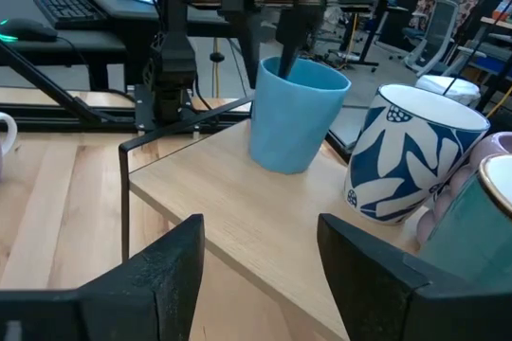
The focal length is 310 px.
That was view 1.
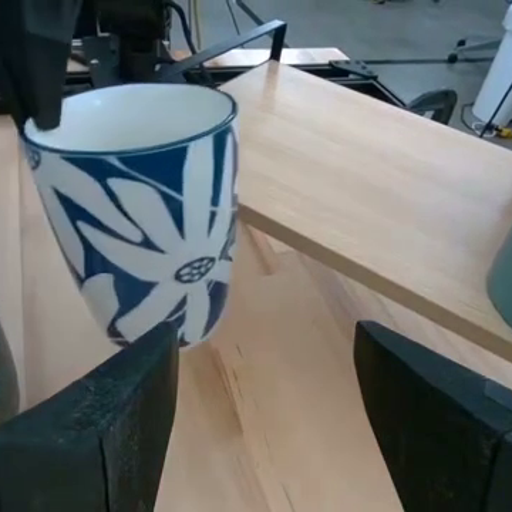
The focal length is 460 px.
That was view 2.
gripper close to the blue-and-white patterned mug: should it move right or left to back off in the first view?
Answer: Left.
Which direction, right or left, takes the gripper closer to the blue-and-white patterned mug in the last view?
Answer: Left.
